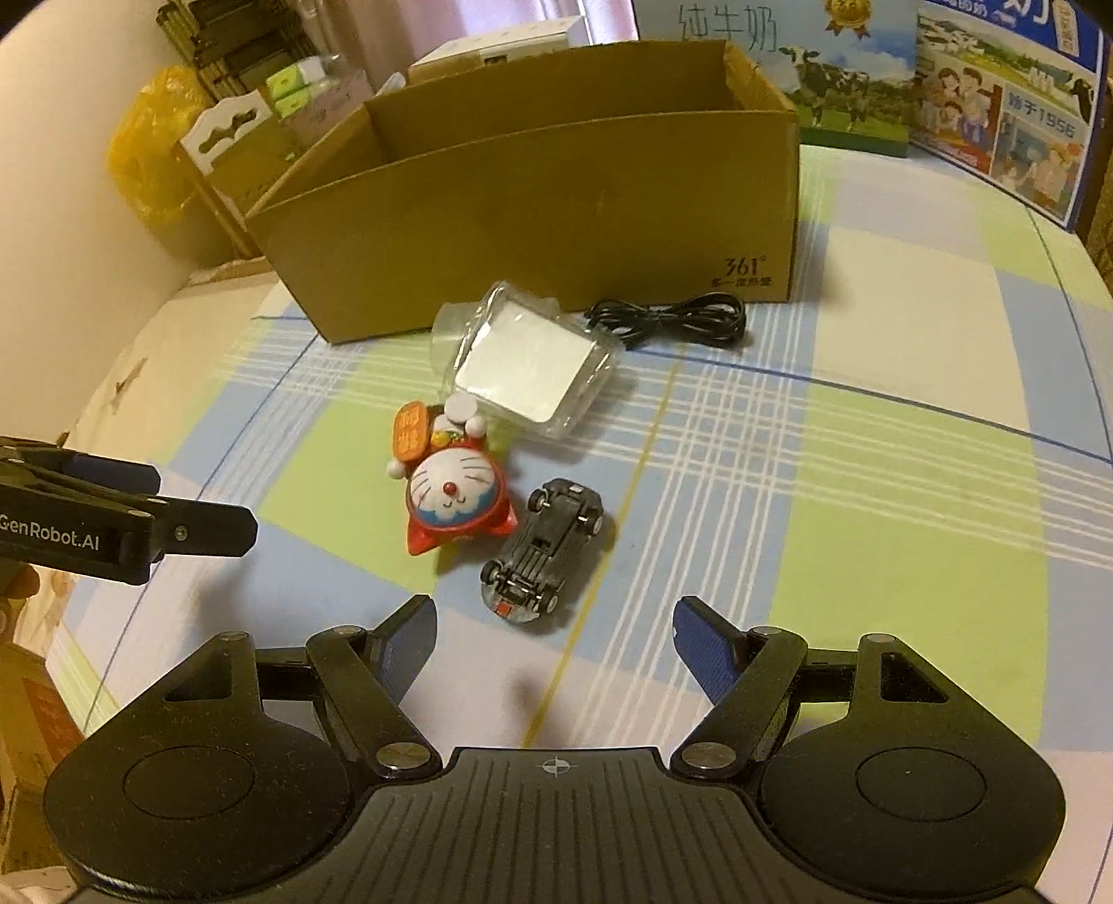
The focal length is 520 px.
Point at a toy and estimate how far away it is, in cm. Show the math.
Position in the image: (523, 582)
Edges: (502, 616), (578, 484)
Apparent size = √((578 - 502)² + (616 - 484)²) = 152 px
True size ≈ 6.5 cm
Depth = focal length · true size / apparent size = 520 · 6.5 / 152 = 22.2 cm
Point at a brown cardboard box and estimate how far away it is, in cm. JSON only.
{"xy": [639, 171], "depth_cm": 22.7}
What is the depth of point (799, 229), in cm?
32.7
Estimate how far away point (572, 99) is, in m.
0.36
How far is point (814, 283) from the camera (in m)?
0.29
